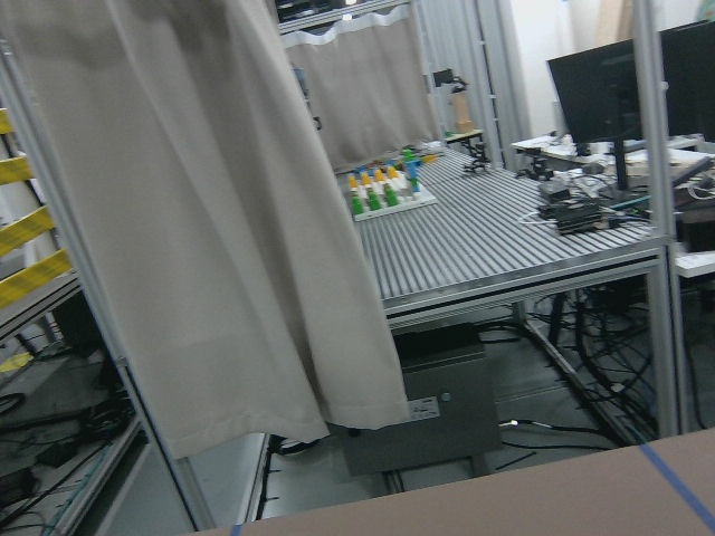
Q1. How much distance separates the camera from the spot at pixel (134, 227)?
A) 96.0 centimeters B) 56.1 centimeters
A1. A)

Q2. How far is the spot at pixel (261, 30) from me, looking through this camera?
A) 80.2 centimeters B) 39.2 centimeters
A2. A)

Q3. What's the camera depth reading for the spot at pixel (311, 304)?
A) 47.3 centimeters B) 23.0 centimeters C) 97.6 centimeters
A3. C)

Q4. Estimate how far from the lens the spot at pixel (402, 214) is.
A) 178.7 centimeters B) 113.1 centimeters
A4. A)

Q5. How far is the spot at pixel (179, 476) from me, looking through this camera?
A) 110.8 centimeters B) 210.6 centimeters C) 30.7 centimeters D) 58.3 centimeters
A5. A)

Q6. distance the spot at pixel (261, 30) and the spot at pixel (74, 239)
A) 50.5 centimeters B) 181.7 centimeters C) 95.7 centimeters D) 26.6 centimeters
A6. A)

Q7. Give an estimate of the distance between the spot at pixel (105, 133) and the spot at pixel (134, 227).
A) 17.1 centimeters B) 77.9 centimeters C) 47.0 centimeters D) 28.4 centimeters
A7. A)

